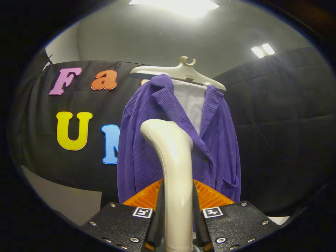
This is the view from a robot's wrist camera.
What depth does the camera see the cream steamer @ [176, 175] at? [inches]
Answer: 4.2 in
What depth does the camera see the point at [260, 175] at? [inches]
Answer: 19.0 in
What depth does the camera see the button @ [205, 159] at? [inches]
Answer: 10.5 in
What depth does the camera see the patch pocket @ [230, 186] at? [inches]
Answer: 10.3 in
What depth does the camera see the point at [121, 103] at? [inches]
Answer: 30.6 in
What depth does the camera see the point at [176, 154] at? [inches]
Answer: 4.6 in
